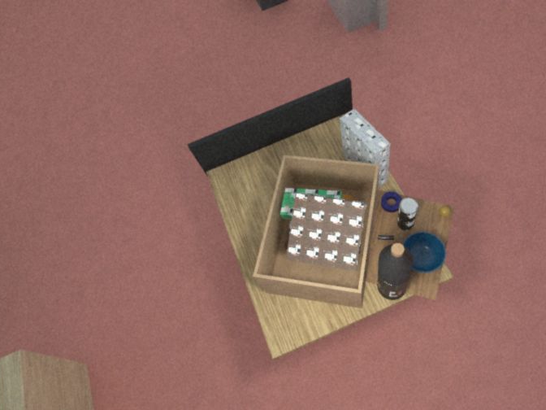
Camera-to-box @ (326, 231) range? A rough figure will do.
118 centimetres
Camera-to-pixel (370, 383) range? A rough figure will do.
173 centimetres
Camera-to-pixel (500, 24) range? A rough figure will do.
242 centimetres
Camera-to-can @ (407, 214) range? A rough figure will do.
125 centimetres
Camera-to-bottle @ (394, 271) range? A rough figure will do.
106 centimetres
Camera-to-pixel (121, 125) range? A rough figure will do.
262 centimetres
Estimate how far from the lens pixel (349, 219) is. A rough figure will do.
116 centimetres
